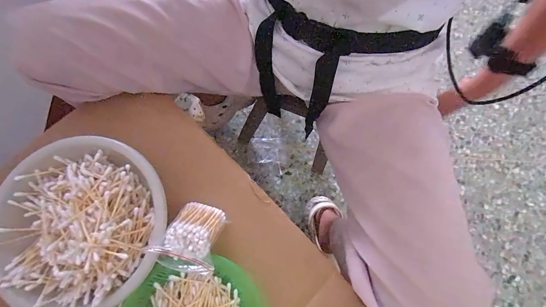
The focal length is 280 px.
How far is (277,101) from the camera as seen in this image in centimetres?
54.2

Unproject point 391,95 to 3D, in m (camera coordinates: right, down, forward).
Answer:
(0.170, -0.084, 0.404)

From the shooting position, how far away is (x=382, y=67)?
1.316 feet

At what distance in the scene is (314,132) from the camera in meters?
0.88

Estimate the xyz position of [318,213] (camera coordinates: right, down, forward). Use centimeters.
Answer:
(11.8, 15.6, 73.3)

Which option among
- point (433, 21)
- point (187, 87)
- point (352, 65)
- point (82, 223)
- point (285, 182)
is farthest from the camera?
point (285, 182)

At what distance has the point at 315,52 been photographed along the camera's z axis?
38.2cm

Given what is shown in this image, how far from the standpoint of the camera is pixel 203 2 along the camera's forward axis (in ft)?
1.35

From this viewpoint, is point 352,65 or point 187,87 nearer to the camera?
point 352,65

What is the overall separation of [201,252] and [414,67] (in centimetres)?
38.4

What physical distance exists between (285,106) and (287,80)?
0.10m

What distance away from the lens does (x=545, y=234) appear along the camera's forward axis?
856 mm

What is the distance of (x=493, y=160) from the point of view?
2.938ft

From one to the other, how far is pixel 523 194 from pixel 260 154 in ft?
2.68

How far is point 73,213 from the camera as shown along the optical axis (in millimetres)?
295

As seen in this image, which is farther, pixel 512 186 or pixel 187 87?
pixel 512 186

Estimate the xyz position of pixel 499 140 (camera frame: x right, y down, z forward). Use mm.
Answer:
(720, -42, 903)

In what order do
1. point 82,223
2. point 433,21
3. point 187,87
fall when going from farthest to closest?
point 187,87
point 433,21
point 82,223

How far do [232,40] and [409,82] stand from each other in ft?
0.90

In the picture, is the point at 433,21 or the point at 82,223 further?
the point at 433,21

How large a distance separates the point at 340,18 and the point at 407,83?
0.467 ft

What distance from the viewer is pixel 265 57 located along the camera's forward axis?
44.2 centimetres
